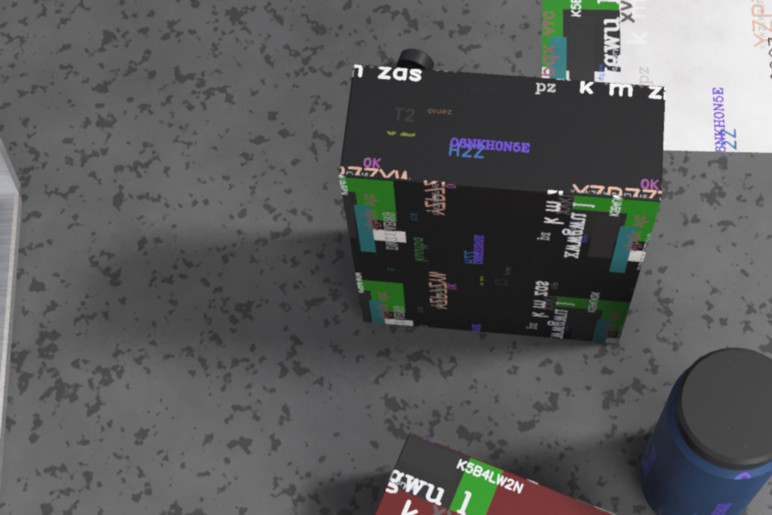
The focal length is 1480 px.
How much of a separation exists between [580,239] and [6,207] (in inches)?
14.96

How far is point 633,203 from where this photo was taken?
0.70 meters

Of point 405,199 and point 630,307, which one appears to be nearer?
point 405,199

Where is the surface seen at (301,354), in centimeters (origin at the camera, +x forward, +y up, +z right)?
(89.0, -5.8, -5.1)

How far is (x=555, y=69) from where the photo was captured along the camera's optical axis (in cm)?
95.7

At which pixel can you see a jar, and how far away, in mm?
(712, 437), 707 mm

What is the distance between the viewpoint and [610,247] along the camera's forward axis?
0.75 metres

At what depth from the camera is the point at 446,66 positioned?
0.96 metres

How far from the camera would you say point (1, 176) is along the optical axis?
2.998 ft

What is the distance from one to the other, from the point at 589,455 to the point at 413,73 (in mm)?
265

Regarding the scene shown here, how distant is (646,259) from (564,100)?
0.21 meters

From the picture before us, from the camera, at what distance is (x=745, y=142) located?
931 mm

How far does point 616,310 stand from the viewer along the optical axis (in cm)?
83.2

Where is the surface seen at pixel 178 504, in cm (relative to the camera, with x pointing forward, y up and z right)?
(85.8, -14.4, -12.1)

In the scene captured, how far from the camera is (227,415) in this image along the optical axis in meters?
0.88

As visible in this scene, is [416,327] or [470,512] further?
[416,327]

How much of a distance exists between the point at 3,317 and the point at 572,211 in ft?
1.22

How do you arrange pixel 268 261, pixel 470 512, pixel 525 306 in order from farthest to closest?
pixel 268 261
pixel 525 306
pixel 470 512
